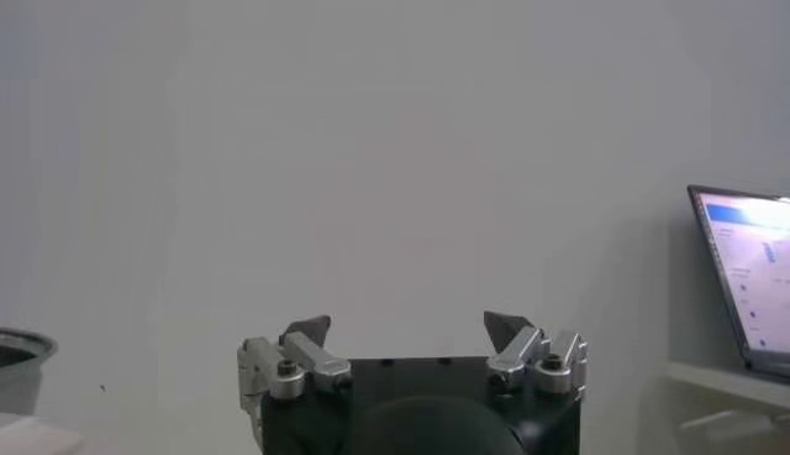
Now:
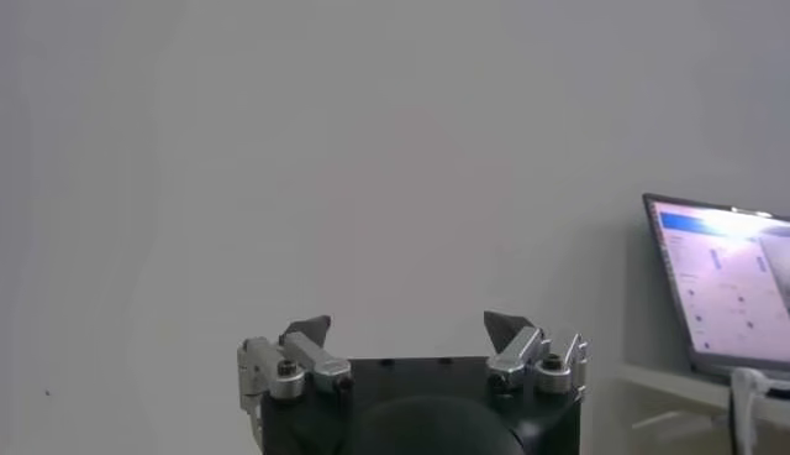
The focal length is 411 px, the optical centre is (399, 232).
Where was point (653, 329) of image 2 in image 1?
[700, 326]
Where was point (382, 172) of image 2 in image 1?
[419, 170]
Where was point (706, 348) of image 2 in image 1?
[762, 345]
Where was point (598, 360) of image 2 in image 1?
[641, 359]
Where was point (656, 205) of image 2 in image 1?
[702, 197]
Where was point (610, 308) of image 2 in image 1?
[654, 304]
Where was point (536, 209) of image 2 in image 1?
[575, 204]
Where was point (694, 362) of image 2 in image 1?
[749, 360]
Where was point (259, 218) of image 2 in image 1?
[300, 218]
